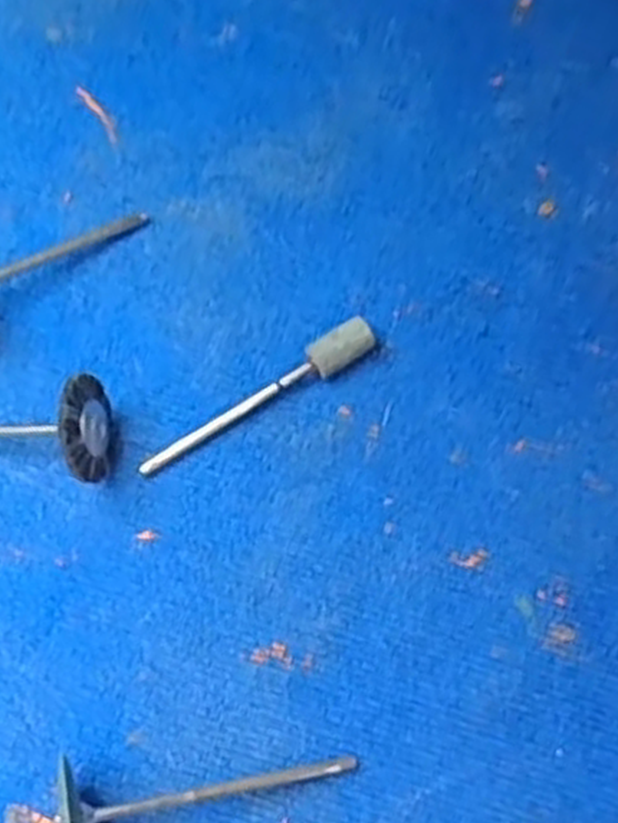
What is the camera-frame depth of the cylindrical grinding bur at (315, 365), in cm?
18.0
